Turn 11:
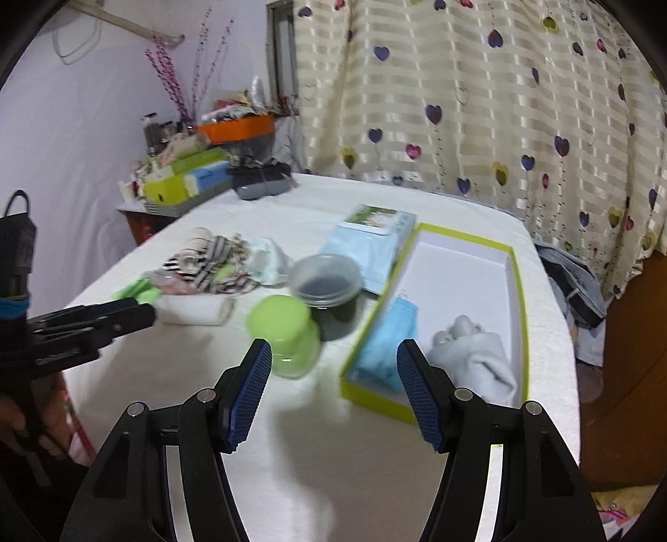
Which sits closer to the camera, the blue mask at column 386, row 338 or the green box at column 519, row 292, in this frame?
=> The blue mask.
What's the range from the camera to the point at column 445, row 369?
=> 7.2 in.
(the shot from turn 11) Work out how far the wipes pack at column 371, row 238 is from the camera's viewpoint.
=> 10.9 in.
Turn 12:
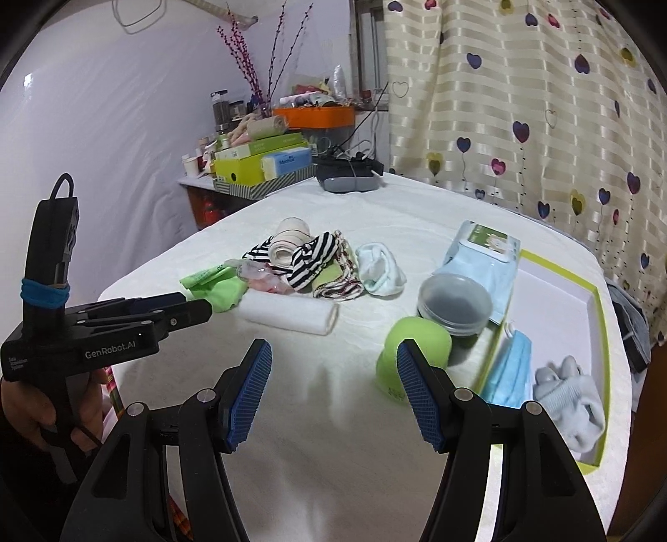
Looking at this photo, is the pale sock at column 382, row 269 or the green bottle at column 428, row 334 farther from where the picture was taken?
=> The pale sock.
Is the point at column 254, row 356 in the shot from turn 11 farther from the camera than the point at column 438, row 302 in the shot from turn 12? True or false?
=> False.
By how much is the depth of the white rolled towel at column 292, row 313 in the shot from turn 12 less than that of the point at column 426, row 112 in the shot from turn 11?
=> 13.9 in.
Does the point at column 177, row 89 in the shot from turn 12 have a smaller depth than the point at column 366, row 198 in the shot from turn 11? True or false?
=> False.
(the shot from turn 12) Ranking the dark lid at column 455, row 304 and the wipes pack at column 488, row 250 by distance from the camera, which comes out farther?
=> The wipes pack.
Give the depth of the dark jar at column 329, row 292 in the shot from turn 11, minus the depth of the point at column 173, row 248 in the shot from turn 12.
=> -7.9 in.
